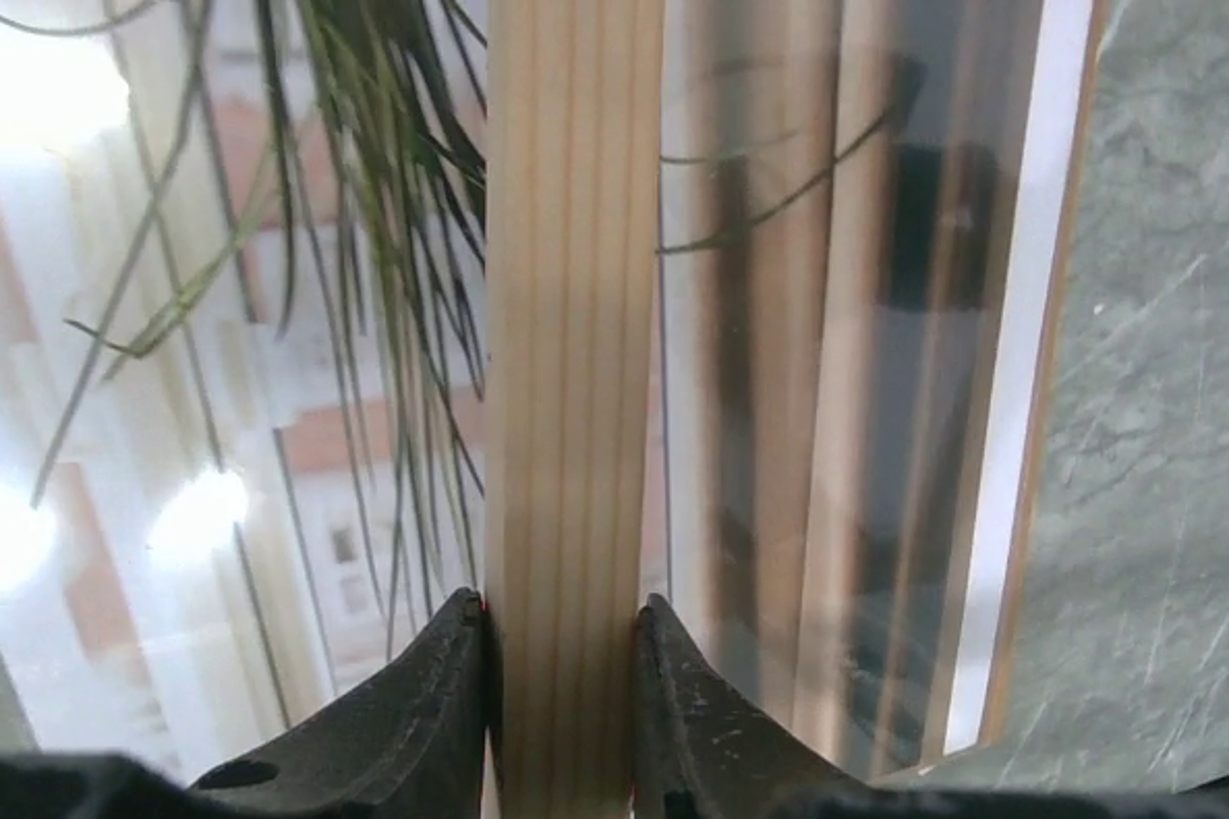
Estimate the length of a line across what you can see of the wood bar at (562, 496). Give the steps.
Physical size ~ 2.1 cm
Endpoints: (489, 496), (640, 498)
Apparent size = sqrt((640 - 489)**2 + (498 - 496)**2) = 151 px
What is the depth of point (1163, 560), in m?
0.359
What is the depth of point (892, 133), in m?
0.237
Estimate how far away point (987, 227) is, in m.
0.260
